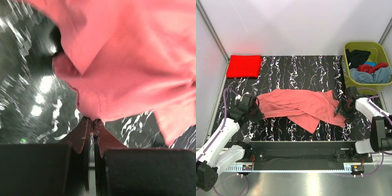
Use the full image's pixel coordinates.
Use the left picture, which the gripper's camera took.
Question: depth from camera for the salmon pink t-shirt near x=143, y=57
Answer in meters. No need to be exact. Just the number.
Answer: 0.20

Question: Depth check: which is nearer the camera, the point at x=55, y=30 or the point at x=191, y=162?
Answer: point at x=191, y=162

Question: Need to know how much deeper the point at x=19, y=71 is than the point at x=68, y=28. Answer in meters. No need to be exact. Just the number.
Answer: 0.03

Question: Let me check the distance from the salmon pink t-shirt near x=143, y=57 to the point at x=24, y=40. Answer in meters. No need to be exact. Just the number.
Answer: 0.14

Question: Can you measure the point at x=191, y=162 to the point at x=57, y=126 (meters)? No need to be exact. Just the number.
Answer: 0.23

Question: please estimate depth for the point at x=24, y=40
Answer in meters. No need to be exact. Just the number.
Answer: 0.18

Question: Please report the distance between the lens and the point at x=87, y=16. Answer in meters. No need to be exact. Just the number.
Answer: 0.16

